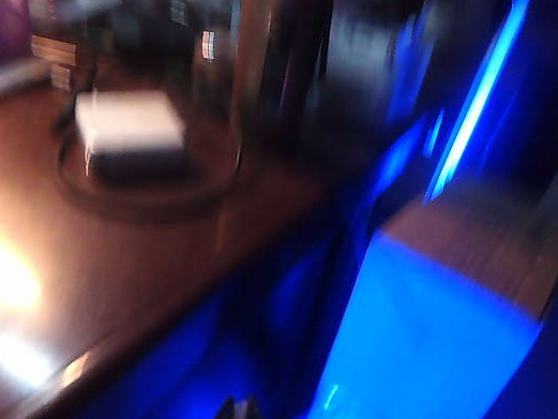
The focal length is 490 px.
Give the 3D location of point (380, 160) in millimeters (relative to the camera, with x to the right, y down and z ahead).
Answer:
(107, -52, 513)

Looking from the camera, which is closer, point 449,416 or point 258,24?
point 449,416

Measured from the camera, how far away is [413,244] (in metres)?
0.325

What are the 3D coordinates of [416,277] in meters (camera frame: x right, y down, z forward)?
(0.090, 0.044, 0.318)

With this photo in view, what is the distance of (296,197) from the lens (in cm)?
40.7

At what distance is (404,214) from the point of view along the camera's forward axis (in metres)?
0.354

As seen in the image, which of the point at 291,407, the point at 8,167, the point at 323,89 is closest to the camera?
the point at 8,167

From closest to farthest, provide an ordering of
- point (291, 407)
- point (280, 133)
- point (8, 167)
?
point (8, 167), point (280, 133), point (291, 407)

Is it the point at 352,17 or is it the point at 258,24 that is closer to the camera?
the point at 258,24

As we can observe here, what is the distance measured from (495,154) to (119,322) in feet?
1.835

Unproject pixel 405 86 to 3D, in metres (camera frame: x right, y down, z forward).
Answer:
(0.142, -0.138, 0.548)

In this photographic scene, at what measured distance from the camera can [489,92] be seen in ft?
2.018

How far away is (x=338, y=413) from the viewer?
0.418 m

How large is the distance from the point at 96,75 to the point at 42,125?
0.135m

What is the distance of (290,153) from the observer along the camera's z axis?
18.64 inches

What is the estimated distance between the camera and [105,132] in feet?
1.289

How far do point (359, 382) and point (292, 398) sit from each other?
652mm

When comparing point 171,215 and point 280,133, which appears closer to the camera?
point 171,215

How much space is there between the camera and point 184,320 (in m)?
0.289

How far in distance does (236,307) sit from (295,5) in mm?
255

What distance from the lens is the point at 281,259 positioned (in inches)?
14.87

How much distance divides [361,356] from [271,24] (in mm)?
288

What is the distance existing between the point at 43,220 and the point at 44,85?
0.240 meters
